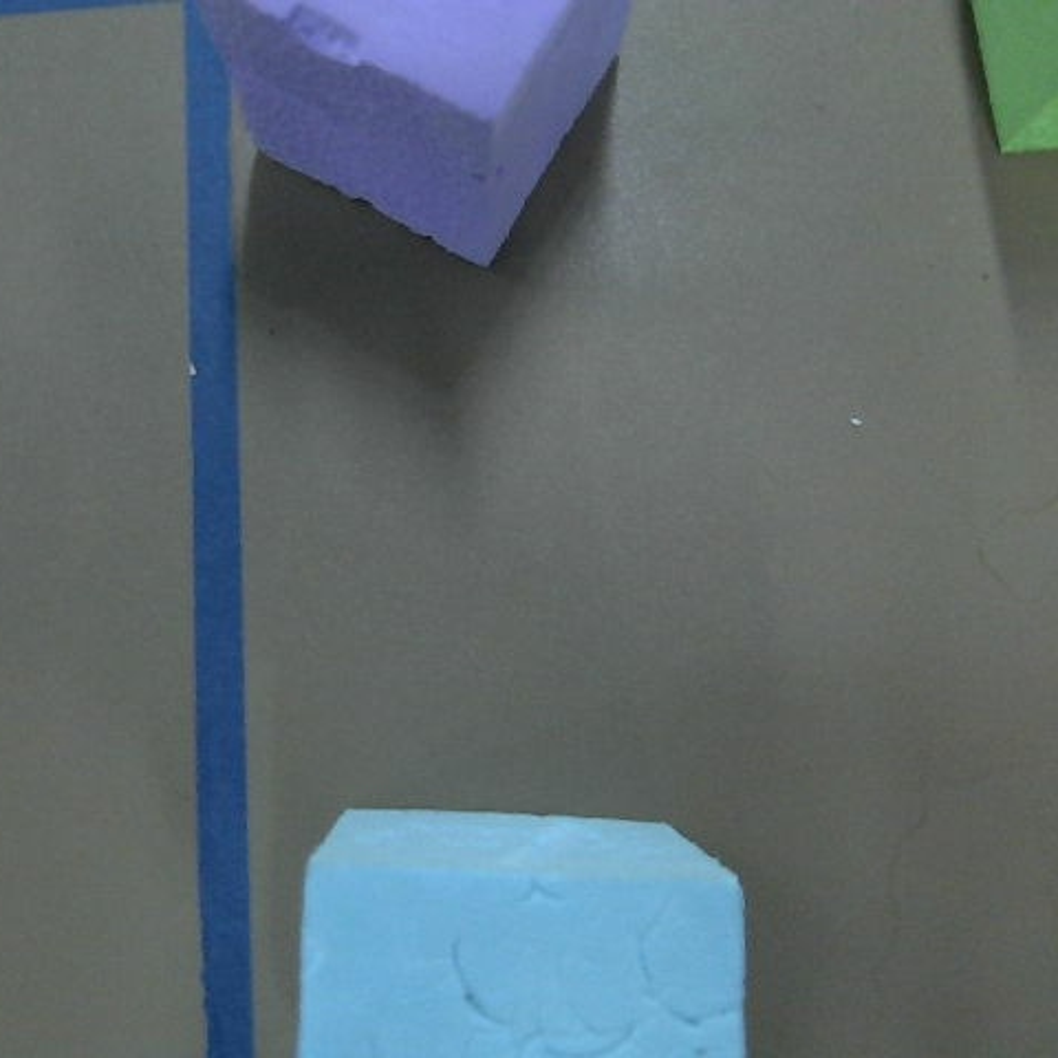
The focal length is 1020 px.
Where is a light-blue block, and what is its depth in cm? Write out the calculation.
Pixel: (466, 935)
Endpoints: (303, 934), (741, 934)
Apparent span = 741 − 303 = 438 px
True span ≈ 6.0 cm
Distance = focal length × true span / apparent span = 1020 × 6.0 / 438 = 14.0 cm
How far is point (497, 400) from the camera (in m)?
0.21
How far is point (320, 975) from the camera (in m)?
0.14
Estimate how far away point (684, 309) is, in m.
0.21
